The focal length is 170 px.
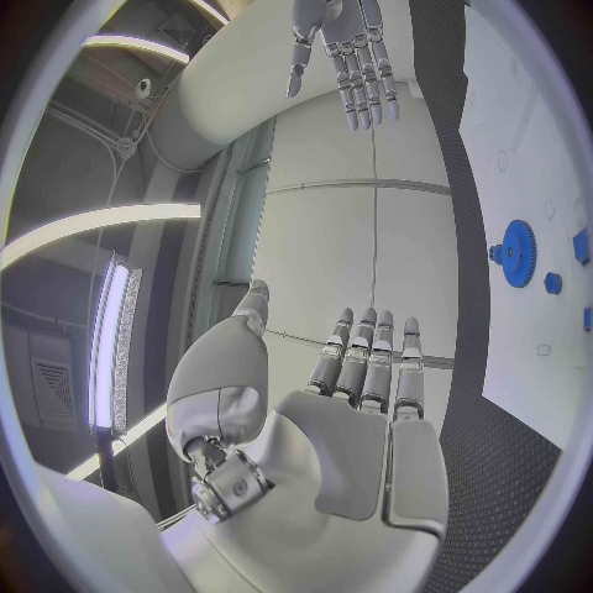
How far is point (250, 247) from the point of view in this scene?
1563 mm

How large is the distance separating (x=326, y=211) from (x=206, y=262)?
3.857 ft

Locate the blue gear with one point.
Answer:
(519, 253)

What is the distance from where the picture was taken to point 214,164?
4.808ft

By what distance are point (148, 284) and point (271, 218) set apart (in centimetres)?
121.0

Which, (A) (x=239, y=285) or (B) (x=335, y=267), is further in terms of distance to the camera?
(A) (x=239, y=285)

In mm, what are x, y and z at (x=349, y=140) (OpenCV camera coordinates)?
(355, -899, 963)

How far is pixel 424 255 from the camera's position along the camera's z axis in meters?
0.760

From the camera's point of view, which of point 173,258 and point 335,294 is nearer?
point 335,294

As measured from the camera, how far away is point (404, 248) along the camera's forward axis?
0.807m

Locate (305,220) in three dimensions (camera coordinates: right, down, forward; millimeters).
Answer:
(44, -404, 1043)

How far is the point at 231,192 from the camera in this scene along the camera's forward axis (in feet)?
5.553

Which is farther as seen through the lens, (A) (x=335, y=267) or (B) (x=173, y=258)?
(B) (x=173, y=258)

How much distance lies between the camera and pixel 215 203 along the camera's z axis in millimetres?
1515

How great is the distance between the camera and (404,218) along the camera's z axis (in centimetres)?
81.4

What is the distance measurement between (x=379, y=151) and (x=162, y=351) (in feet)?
7.462

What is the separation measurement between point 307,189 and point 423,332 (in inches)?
39.75

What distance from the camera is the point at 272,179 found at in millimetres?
1202
